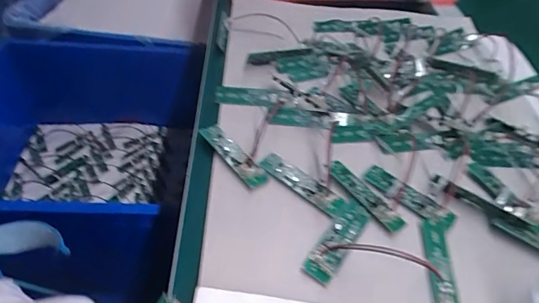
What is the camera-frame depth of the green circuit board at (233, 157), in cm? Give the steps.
Edges: (206, 128), (262, 184)
Physical size parallel to the image plane ≈ 7.3 cm
Size in pixels = √((262 − 206)² + (184 − 128)²) = 79 px
Focal length ≈ 400 px
Depth = focal length × physical size ÷ size in pixels = 400 × 7.3 ÷ 79 = 37.0 cm
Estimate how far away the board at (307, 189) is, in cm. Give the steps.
Edges: (264, 157), (340, 210)
Physical size parallel to the image plane ≈ 8.0 cm
Size in pixels = √((340 − 264)² + (210 − 157)²) = 93 px
Depth = focal length × physical size ÷ size in pixels = 400 × 8.0 ÷ 93 = 34.4 cm
